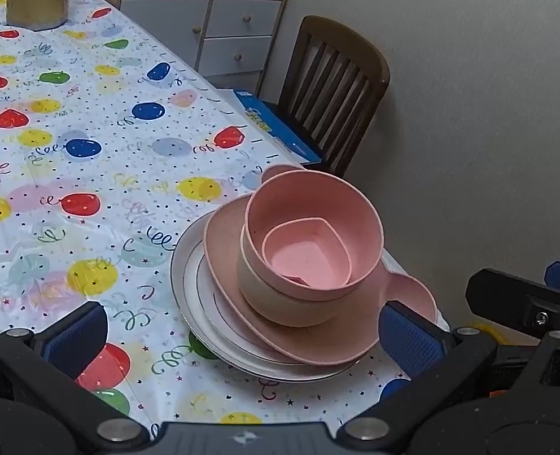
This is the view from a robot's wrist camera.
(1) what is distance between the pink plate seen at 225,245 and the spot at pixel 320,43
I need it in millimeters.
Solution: 1007 mm.
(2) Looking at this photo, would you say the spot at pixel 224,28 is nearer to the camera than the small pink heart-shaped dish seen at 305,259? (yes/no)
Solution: No.
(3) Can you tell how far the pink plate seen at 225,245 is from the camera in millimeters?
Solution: 391 mm.
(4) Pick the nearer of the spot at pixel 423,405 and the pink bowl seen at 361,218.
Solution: The spot at pixel 423,405.
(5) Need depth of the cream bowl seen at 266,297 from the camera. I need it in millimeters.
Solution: 325 mm.
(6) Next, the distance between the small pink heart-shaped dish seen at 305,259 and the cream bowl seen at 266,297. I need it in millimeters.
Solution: 53 mm.
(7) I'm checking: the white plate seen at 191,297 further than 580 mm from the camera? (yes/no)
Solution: No.
